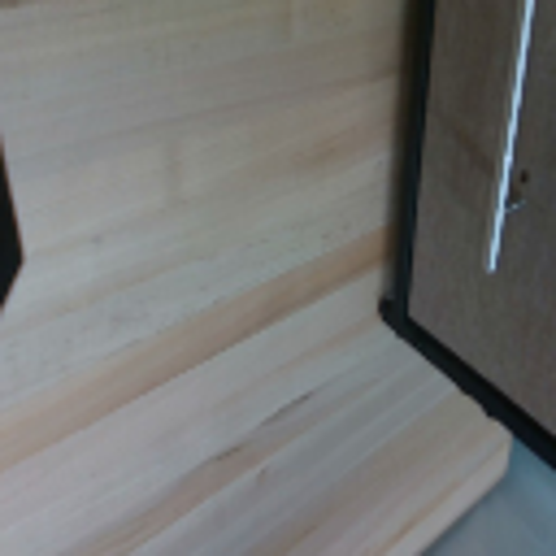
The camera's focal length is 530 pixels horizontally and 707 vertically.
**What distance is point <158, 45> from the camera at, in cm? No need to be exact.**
37 centimeters.

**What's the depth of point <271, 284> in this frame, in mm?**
480 millimeters.

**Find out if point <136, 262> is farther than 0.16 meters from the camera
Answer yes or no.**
Yes.

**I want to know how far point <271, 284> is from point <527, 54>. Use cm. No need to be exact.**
24 centimeters.

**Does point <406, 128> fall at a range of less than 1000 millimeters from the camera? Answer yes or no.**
Yes.

